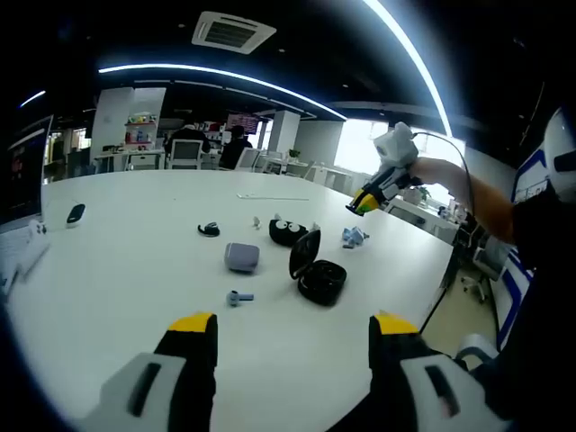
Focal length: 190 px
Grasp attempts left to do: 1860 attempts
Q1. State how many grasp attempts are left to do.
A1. There are 1860 grasp attempts left to do.

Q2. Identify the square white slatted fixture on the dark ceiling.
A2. It is a ceiling air-conditioning vent.

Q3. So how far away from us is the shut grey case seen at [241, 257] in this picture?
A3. 0.249 metres

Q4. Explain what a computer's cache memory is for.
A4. Cache memory keeps frequently used data close to the processor so it can be reached faster.

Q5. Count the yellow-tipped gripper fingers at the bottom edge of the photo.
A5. Two

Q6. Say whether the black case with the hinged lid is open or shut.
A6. Open

